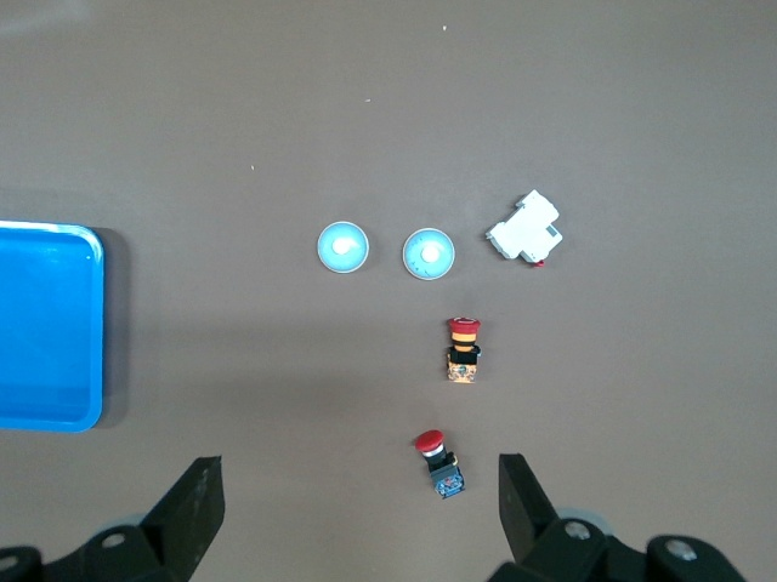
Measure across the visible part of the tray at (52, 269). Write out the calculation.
Physical size ~ 25.8 cm
Edge pixels: (52, 224), (52, 429)
Apparent size = 429 - 224 = 205 px
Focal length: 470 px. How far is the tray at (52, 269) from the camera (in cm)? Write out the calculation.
Distance from the camera = focal length * physical size / apparent size = 470 * 25.8 / 205 = 59.2 cm
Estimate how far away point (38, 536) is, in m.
0.636
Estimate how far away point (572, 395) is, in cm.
60.2
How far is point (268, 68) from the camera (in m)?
0.581
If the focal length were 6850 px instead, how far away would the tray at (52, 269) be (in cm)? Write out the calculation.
Distance from the camera = focal length * physical size / apparent size = 6850 * 25.8 / 205 = 862.1 cm
